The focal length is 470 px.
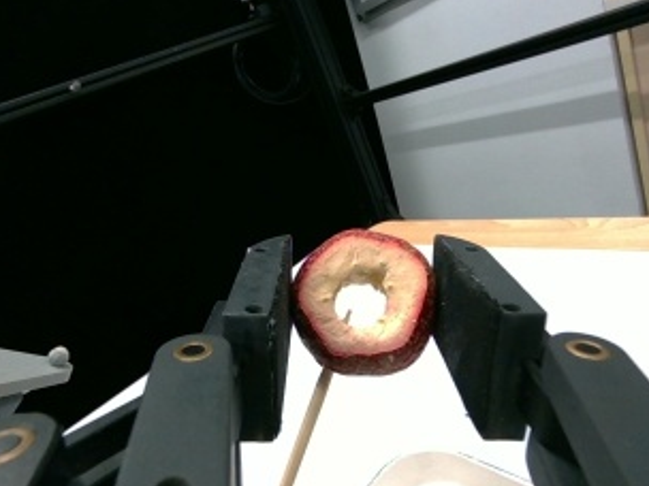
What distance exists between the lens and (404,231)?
2.015 ft

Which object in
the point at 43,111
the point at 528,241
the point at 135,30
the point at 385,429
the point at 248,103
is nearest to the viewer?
the point at 385,429

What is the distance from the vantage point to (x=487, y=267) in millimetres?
85

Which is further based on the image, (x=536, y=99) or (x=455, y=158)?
(x=455, y=158)

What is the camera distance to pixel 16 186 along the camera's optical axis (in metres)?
1.041

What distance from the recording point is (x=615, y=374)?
63 millimetres

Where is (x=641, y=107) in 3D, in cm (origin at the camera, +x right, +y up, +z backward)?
(87.7, 37.5, -127.7)

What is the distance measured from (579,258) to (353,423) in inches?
8.88

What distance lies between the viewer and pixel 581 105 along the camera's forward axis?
1.356 m

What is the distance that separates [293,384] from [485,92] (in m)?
1.398

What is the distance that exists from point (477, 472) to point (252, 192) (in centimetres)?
125.4

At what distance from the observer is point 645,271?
329mm

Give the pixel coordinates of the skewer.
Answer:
(304, 438)

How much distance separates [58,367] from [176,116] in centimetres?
123.5

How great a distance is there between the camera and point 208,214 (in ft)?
4.361

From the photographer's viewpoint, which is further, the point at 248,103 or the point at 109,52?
the point at 248,103

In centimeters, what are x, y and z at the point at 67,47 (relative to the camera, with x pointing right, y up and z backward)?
(-61.2, 46.5, -109.6)

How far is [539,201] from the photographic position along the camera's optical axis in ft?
5.104
